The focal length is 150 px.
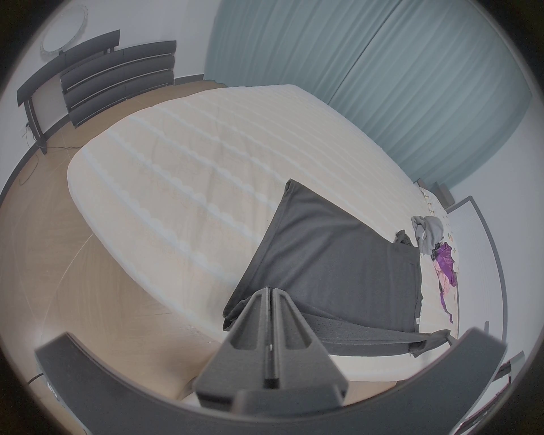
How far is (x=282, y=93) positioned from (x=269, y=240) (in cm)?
88.6

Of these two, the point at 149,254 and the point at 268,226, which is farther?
the point at 268,226

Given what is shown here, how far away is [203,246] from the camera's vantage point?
0.203 meters

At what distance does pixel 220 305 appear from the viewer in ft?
0.583

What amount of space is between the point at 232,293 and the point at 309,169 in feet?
1.131

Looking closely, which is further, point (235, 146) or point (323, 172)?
point (323, 172)

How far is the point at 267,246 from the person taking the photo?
0.236 meters

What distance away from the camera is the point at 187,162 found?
0.837 ft

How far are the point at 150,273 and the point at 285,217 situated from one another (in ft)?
0.778

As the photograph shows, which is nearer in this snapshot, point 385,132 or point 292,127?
point 292,127

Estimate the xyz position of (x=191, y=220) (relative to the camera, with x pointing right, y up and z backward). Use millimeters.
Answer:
(-124, -5, -212)

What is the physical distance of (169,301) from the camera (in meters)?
0.160

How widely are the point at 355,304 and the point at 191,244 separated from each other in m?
0.317

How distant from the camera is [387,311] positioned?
260 millimetres

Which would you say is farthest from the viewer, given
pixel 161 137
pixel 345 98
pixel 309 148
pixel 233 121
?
pixel 345 98

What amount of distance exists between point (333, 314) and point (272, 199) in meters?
0.242

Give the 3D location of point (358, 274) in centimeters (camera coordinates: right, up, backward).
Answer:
(18.9, -12.3, -27.8)

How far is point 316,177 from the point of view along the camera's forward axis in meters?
0.378

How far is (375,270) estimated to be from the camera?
30.2cm

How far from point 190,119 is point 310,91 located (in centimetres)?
141.2

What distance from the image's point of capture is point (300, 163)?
0.382m

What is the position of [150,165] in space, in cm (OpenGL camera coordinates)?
(-23.0, 9.8, -22.1)

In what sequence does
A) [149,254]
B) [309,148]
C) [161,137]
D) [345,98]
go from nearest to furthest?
[149,254]
[161,137]
[309,148]
[345,98]
